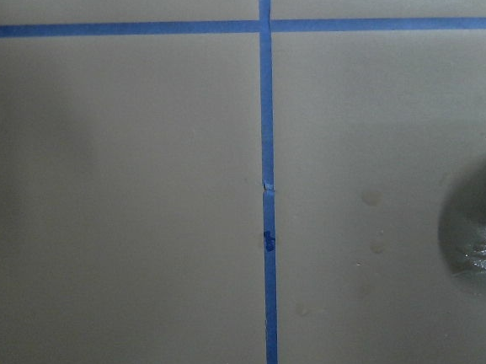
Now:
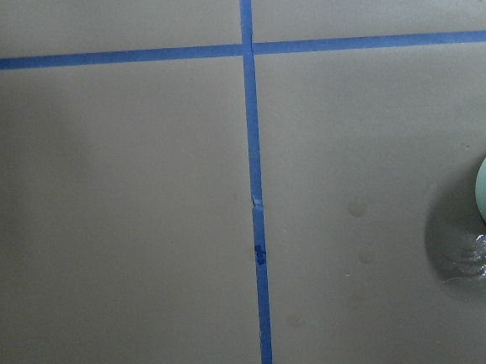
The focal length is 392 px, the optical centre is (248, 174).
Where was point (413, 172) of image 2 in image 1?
[430, 161]
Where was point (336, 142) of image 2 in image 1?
[352, 128]
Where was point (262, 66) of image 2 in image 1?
[279, 44]
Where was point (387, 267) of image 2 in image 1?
[399, 258]
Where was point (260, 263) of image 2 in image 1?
[269, 249]
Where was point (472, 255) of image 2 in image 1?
[485, 249]
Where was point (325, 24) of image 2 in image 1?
[347, 3]
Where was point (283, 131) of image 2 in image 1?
[298, 113]
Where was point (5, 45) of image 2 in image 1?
[7, 11]
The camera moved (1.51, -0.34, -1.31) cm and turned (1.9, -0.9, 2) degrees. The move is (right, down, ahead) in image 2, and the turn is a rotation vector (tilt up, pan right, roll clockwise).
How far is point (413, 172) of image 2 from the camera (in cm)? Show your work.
Same point in image 1: (430, 161)
Lens distortion: small
Without the rotation = (430, 161) rotated by (-1.9, 0.9, -2) degrees = (437, 167)
Shift in x = 437 - 413 = 24 px
Pixels from centre = 437 - 248 = 189 px
Depth = (focal length · move right - pixels from centre · move ahead) / shift = (392 · 1.51 - 189 · (-1.31)) / 24 = (591.92 - (-247.59)) / 24 = 839.51 / 24 = 35.0 cm
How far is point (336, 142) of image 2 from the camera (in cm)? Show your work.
Same point in image 1: (352, 128)
Lens distortion: small
Without the rotation = (352, 128) rotated by (-1.9, 0.9, -2) degrees = (357, 137)
Shift in x = 357 - 336 = 21 px
Pixels from centre = 357 - 248 = 109 px
Depth = (focal length · move right - pixels from centre · move ahead) / shift = (392 · 1.51 - 109 · (-1.31)) / 21 = (591.92 - (-142.79)) / 21 = 734.71 / 21 = 35.0 cm
